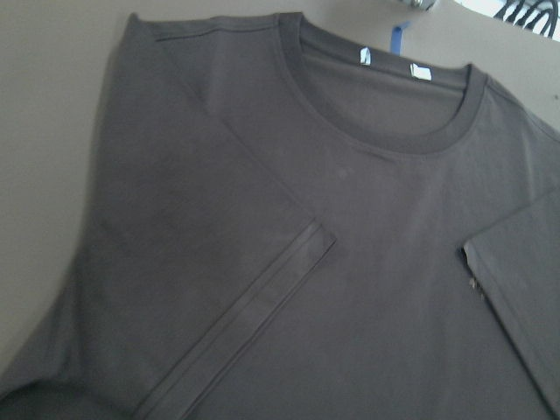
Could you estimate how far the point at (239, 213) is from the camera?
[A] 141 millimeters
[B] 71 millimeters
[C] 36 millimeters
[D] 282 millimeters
[D]
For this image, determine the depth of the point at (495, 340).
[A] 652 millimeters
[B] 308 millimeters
[B]
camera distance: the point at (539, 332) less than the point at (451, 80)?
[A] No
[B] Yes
[B]
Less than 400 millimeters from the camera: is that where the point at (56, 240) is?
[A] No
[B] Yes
[B]
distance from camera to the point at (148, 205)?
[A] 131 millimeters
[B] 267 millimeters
[B]
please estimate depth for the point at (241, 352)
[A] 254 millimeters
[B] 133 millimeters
[A]
